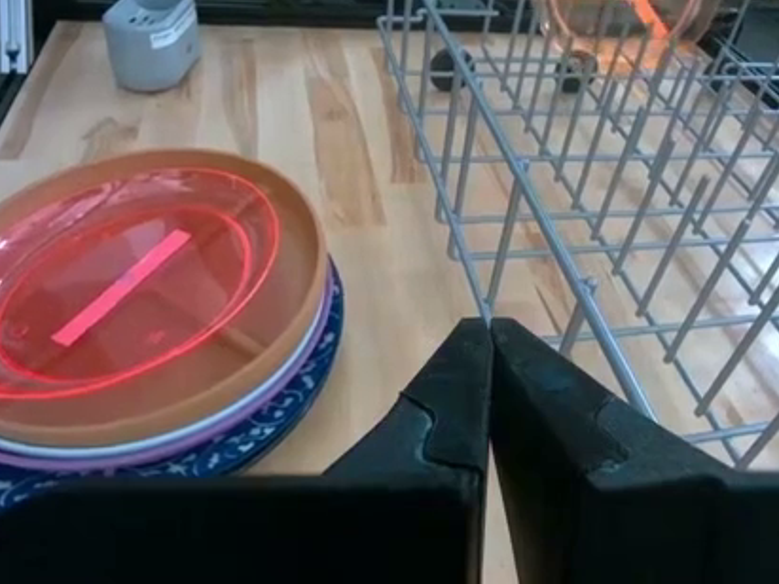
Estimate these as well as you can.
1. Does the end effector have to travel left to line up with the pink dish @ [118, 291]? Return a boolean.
true
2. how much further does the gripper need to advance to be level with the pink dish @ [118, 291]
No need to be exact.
~177 mm
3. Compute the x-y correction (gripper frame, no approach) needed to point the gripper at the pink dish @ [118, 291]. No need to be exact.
left: 172 mm, then down: 74 mm
